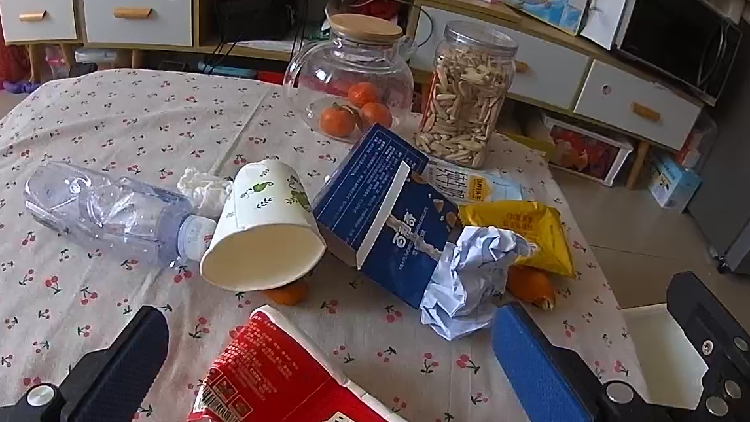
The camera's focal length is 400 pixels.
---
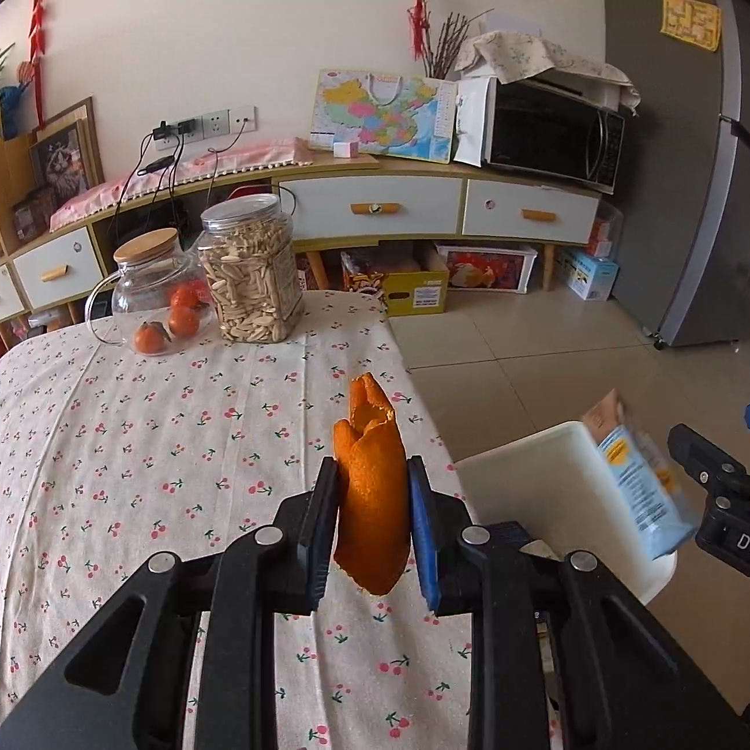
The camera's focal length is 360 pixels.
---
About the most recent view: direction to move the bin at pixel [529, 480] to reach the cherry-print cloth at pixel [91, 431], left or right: left
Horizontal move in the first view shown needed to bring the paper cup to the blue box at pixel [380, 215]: right.
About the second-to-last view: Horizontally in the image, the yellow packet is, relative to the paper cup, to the right.
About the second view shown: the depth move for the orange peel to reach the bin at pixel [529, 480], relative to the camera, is farther
